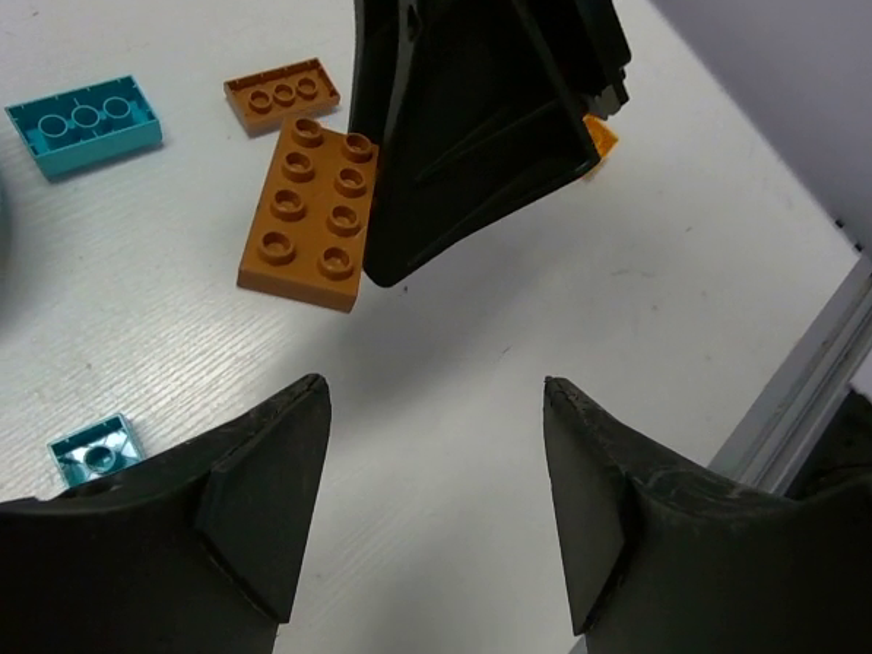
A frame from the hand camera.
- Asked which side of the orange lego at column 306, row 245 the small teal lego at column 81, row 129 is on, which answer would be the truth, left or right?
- left
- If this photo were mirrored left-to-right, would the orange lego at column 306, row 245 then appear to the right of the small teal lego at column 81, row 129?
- no
